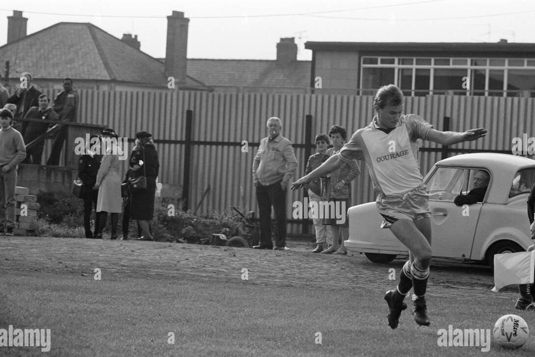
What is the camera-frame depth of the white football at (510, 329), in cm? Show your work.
Opposite edges: (492, 331), (529, 331)
True span across the view: about 31.8 cm
Apparent span = 529 - 492 = 37 px
Focal length: about 970 px
Depth = focal length * true span / apparent span = 970 * 31.8 / 37 = 833.7 cm
